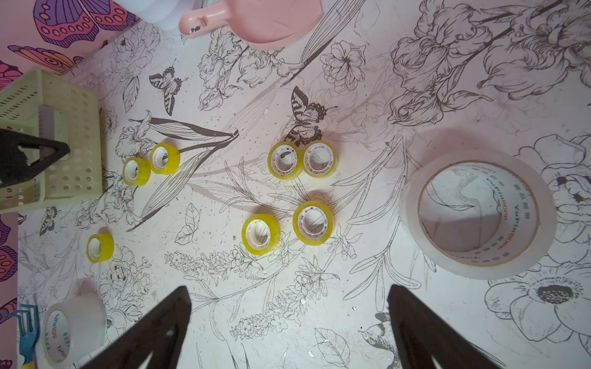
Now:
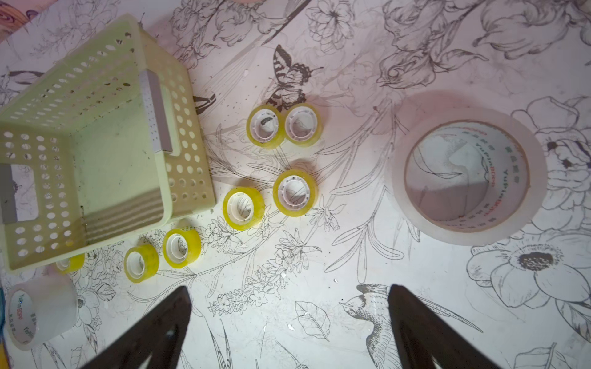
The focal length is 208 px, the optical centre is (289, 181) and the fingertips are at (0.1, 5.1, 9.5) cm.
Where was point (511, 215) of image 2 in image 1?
[524, 251]
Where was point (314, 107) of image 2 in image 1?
[329, 143]
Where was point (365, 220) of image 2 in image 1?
[381, 249]
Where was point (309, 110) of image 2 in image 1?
[325, 146]
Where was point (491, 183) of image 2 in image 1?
[504, 216]
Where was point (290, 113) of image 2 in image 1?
[307, 149]
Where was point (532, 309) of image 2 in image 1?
[555, 344]
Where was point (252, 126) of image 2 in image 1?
[273, 160]
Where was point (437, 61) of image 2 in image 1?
[444, 101]
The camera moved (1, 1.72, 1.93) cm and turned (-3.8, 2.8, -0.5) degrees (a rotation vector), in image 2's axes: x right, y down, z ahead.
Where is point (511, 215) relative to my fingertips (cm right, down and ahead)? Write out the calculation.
In image 1: (524, 251)
Lens distortion: small, but non-square pixels can throw off triangulation
Estimated depth ~ 14.9 cm
Right of the camera = (x - centre x) * depth / focal length = (511 - 289) * 14.9 / 208 = 15.9 cm
Down from the camera = (y - centre y) * depth / focal length = (215 - 181) * 14.9 / 208 = 2.4 cm
From the fingertips = (right, down, depth) - fingertips = (15.9, 2.4, 14.9) - (0.1, 5.1, 9.5) = (15.8, -2.7, 5.4) cm
Would closing now pinch that exact spot? no
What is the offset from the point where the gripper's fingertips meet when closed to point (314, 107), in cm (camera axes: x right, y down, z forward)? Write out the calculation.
In image 1: (329, 143)
Lens distortion: small, but non-square pixels can throw off triangulation
Estimated depth ~ 22.1 cm
Right of the camera ~ 2.6 cm
Down from the camera ~ -7.3 cm
From the fingertips = (right, down, depth) - fingertips = (2.6, -7.3, 22.1) - (0.1, 5.1, 9.5) = (2.5, -12.4, 12.6) cm
Would closing now pinch that exact spot? no
